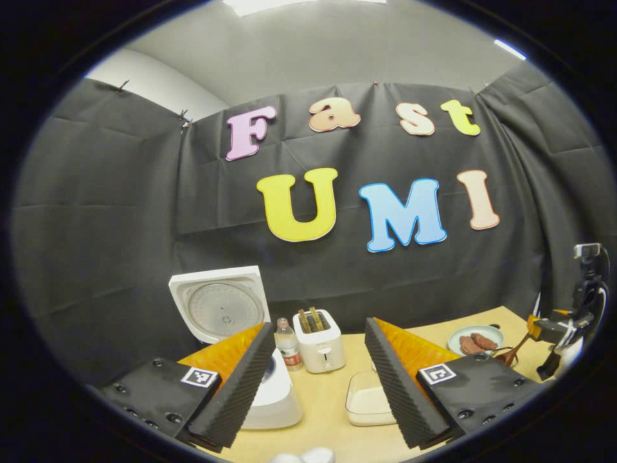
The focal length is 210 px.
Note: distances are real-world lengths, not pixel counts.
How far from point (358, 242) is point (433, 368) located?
0.789m

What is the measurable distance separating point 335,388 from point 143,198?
1.205m

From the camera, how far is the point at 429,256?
29.96 inches

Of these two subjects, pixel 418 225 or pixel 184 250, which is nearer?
pixel 418 225

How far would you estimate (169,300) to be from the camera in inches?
32.36

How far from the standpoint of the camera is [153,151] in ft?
2.725

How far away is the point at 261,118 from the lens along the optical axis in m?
0.975

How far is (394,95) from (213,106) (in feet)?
8.206

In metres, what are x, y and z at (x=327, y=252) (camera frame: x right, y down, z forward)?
(0.080, 0.101, 0.863)

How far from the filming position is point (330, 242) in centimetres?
86.1

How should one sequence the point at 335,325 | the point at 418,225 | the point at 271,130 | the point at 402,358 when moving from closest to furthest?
the point at 402,358 < the point at 335,325 < the point at 418,225 < the point at 271,130

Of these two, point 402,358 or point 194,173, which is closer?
point 402,358

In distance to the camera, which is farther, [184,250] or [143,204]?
[184,250]

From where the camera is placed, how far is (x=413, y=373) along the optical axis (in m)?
0.066

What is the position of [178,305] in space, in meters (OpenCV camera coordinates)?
(-0.362, 0.229, 0.452)

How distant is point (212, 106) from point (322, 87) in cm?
211.3

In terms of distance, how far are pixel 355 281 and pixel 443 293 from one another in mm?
426

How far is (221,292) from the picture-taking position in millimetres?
490

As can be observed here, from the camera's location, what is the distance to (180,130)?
1.033 m

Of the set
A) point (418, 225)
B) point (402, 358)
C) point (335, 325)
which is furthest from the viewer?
point (418, 225)

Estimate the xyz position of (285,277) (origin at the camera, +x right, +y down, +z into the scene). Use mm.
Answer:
(-103, 232, 889)

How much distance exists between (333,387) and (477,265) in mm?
831

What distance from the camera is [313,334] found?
0.521m
